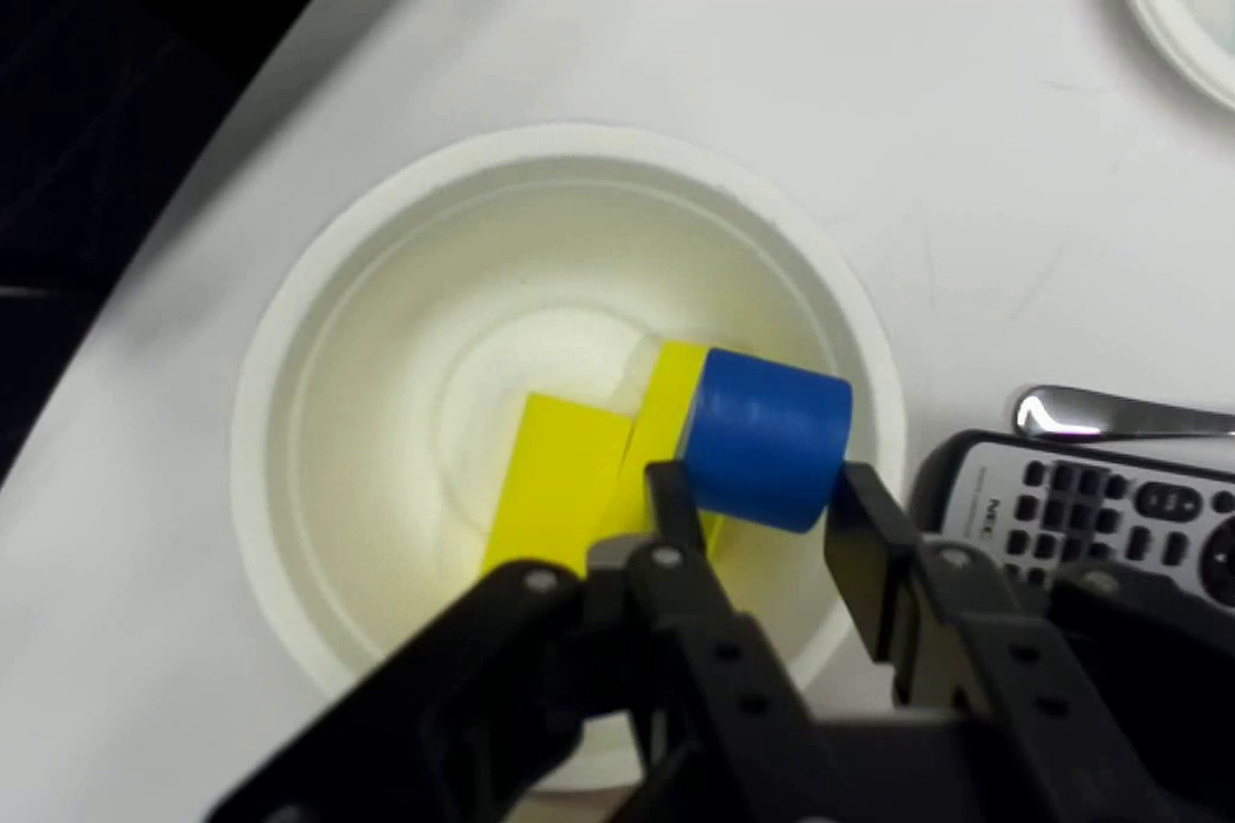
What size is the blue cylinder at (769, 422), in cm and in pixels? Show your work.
Actual size ≈ 3.2 cm
Opposite edges: (745, 518), (784, 365)
Size in the image = sqrt((784 - 745)^2 + (518 - 365)^2) = 158 px
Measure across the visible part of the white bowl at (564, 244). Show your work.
Actual size ≈ 15.1 cm
Opposite edges: (231, 479), (842, 260)
Size in the image = sqrt((842 - 231)^2 + (479 - 260)^2) = 649 px
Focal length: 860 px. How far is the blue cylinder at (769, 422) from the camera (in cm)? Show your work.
Depth = focal length * actual size / size in the image = 860 * 3.2 / 158 = 17.4 cm
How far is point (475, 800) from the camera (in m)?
0.100
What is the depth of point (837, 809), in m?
0.073
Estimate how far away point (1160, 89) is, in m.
0.255
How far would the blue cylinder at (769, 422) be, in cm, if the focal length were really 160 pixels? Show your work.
Depth = focal length * actual size / size in the image = 160 * 3.2 / 158 = 3.2 cm
